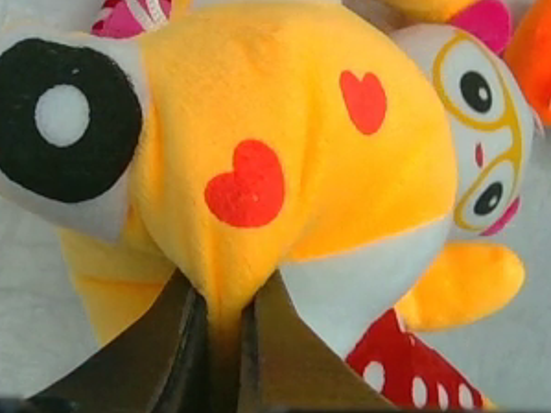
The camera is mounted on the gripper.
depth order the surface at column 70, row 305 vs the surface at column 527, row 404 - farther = the surface at column 527, row 404
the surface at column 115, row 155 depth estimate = 12.3 cm
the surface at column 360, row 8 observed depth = 42.8 cm
